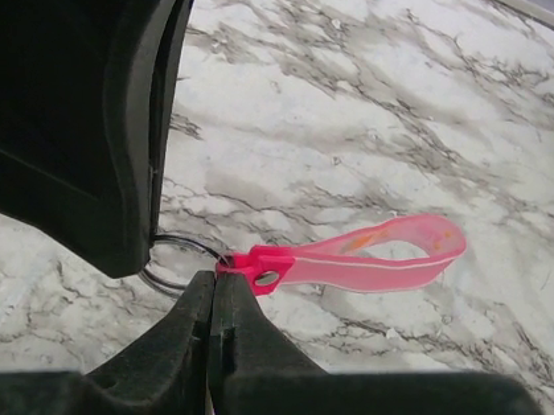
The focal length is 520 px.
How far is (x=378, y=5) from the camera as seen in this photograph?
50.2cm

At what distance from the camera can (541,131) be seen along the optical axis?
470 mm

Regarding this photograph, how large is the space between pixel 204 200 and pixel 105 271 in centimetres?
21.3

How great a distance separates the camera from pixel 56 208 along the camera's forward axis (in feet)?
0.408

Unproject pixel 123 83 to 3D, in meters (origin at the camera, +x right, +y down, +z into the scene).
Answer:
(-0.024, -0.019, 0.081)

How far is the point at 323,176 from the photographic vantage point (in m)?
0.387

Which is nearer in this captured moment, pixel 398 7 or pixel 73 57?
pixel 73 57

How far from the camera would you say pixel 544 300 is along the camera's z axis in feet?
1.256

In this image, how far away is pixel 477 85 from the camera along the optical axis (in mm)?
480

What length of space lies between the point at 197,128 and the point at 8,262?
15.9 centimetres

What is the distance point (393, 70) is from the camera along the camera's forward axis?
46.3 centimetres

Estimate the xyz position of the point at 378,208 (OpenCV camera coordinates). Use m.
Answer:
(0.074, 0.001, 0.386)

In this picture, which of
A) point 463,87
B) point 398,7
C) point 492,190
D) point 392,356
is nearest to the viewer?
point 392,356

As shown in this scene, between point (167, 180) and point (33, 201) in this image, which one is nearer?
point (33, 201)

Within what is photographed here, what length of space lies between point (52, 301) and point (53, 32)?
0.245 metres

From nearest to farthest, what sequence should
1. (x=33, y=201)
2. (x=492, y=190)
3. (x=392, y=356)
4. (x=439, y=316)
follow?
(x=33, y=201) < (x=392, y=356) < (x=439, y=316) < (x=492, y=190)

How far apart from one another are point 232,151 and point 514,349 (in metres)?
0.237

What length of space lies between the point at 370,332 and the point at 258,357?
26.6 cm

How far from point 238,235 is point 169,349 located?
0.259m

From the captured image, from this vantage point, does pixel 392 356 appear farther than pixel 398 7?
No

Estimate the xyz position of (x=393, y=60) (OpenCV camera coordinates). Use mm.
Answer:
(102, -130, 469)

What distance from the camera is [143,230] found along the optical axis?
132mm

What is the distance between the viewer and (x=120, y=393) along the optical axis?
6.6cm
